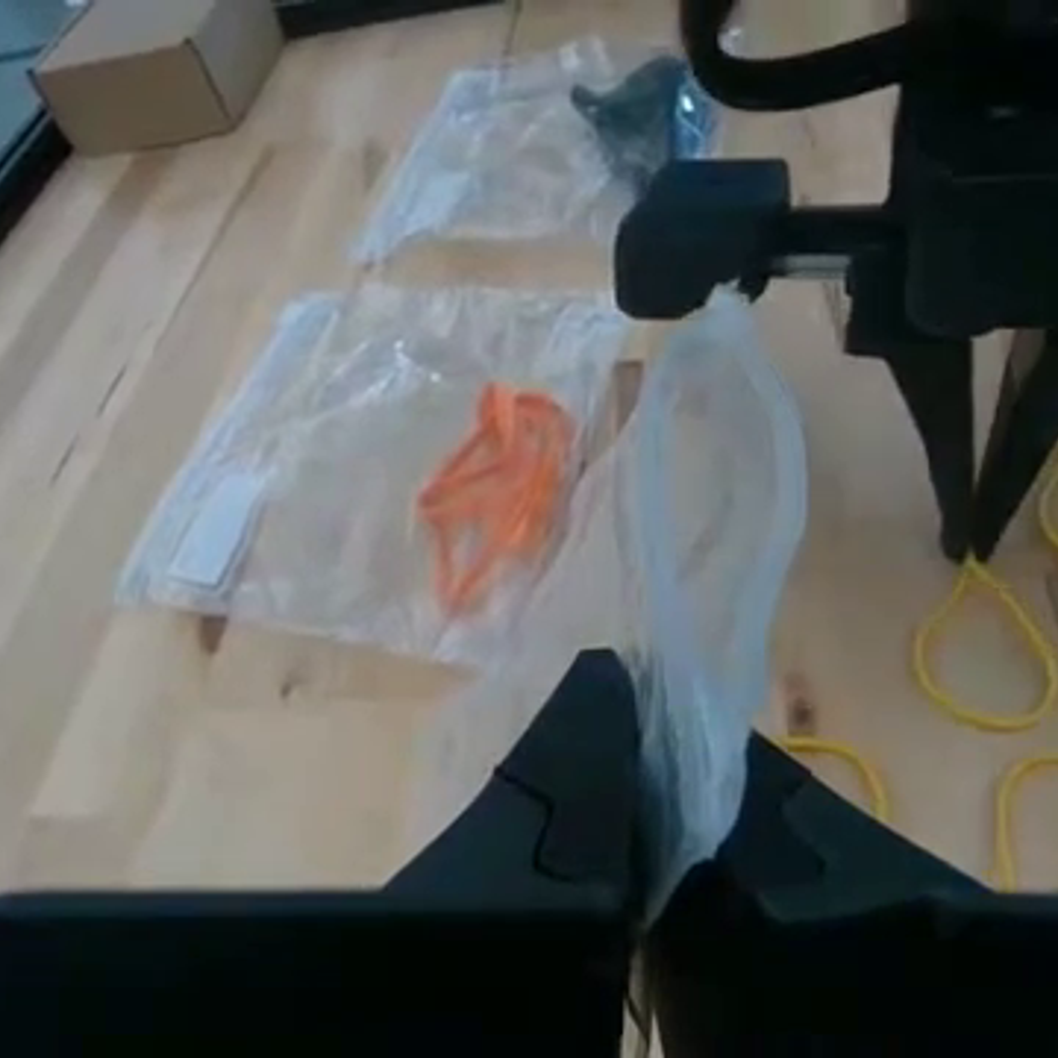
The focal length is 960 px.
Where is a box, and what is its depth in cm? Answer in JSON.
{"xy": [154, 69], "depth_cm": 50.7}
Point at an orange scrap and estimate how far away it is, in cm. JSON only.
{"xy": [492, 489], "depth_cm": 31.9}
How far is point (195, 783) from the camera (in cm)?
27.9
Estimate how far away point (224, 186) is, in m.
0.497
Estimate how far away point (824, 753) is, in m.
0.244
